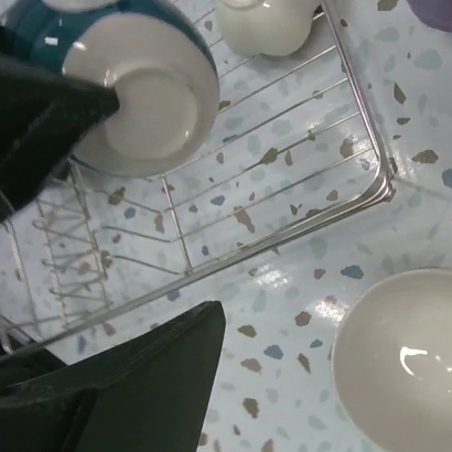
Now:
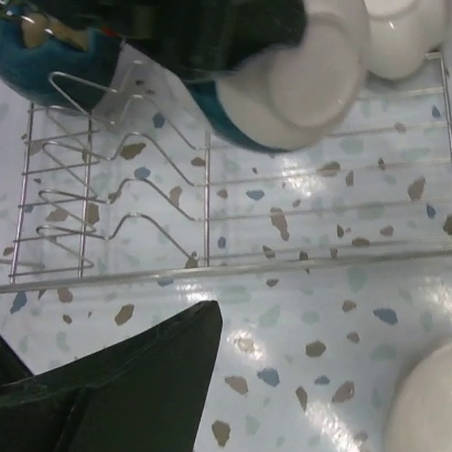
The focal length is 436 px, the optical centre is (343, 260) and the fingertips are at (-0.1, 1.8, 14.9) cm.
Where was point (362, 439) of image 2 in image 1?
[358, 384]
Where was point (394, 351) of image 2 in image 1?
[368, 301]
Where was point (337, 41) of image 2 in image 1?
[160, 84]
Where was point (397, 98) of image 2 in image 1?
[307, 67]
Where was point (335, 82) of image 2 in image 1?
[175, 114]
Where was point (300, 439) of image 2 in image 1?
[313, 397]
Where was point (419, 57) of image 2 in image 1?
[307, 23]
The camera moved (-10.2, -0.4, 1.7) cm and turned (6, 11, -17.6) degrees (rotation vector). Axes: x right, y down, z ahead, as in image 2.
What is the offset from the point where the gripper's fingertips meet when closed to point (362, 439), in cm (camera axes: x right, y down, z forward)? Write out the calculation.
In image 1: (358, 384)
Lens distortion: small
With the camera's turn undone = (358, 384) rotated by (-6, -11, 17.6) degrees = (226, 423)
Shift in x = 226 - 362 = -136 px
Pixels from centre = 226 - 343 = -117 px
Depth = (focal length * move right - pixels from centre * move ahead) / shift = (436 * (-10.2) - (-117) * 1.7) / (-136) = (-4447.2 - (-198.9)) / (-136) = -4248.3 / (-136) = 31.2 cm
Right of the camera = (x - centre x) * depth / focal length = (362 - 343) * 31.2 / 436 = 1.4 cm
Down from the camera = (y - centre y) * depth / focal length = (439 - 260) * 31.2 / 436 = 12.8 cm
From the fingertips = (right, down, depth) - fingertips = (1.4, 12.8, 31.2) - (-0.1, 1.8, 14.9) = (1.5, 11.0, 16.3) cm
If I closed now, would that point be between the fingertips? no
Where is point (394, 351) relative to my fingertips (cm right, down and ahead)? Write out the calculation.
In image 1: (368, 301)
Lens distortion: small
With the camera's turn undone = (368, 301) rotated by (-6, -11, 17.6) degrees = (264, 341)
Shift in x = 264 - 394 = -130 px
Pixels from centre = 264 - 343 = -79 px
Depth = (focal length * move right - pixels from centre * move ahead) / shift = (436 * (-10.2) - (-79) * 1.7) / (-130) = (-4447.2 - (-134.3)) / (-130) = -4312.9 / (-130) = 33.2 cm
Right of the camera = (x - centre x) * depth / focal length = (394 - 343) * 33.2 / 436 = 3.9 cm
Down from the camera = (y - centre y) * depth / focal length = (351 - 260) * 33.2 / 436 = 6.9 cm
From the fingertips = (right, down, depth) - fingertips = (3.9, 6.9, 33.2) - (-0.1, 1.8, 14.9) = (4.0, 5.1, 18.3) cm
If I closed now, would that point be between the fingertips? no
